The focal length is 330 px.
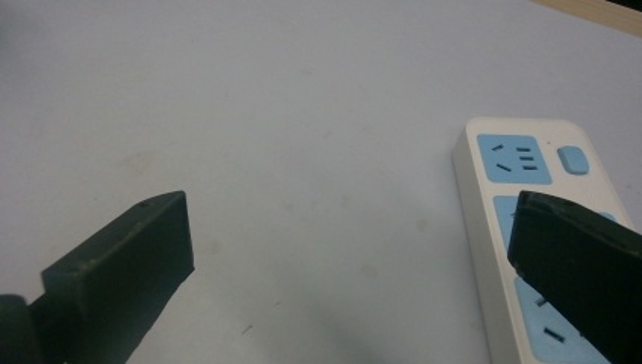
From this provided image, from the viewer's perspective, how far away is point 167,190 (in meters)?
0.212

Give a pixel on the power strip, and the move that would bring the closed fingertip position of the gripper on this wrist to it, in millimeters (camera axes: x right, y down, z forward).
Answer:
(520, 163), offset (102, -17, 69)

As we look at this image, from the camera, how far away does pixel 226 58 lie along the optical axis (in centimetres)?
28.5

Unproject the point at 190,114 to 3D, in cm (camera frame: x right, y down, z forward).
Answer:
(-9.9, -5.1, 24.9)

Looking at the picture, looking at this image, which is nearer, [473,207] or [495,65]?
[473,207]

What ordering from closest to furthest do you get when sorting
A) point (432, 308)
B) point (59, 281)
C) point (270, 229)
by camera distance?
point (59, 281), point (432, 308), point (270, 229)

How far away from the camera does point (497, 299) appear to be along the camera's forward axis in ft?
0.495

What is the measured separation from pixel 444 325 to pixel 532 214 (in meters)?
0.105

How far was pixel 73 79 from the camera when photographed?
0.900ft

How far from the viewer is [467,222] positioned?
0.190m

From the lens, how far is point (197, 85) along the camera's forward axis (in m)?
0.266

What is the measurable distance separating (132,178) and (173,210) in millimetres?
163

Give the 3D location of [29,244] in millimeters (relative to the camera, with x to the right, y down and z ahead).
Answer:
(-172, 37, 193)

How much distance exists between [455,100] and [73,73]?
1.036 feet

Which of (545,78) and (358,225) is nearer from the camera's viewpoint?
(358,225)

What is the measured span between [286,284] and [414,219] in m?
0.083

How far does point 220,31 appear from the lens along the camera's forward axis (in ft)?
1.008

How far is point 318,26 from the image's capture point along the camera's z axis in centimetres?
30.6
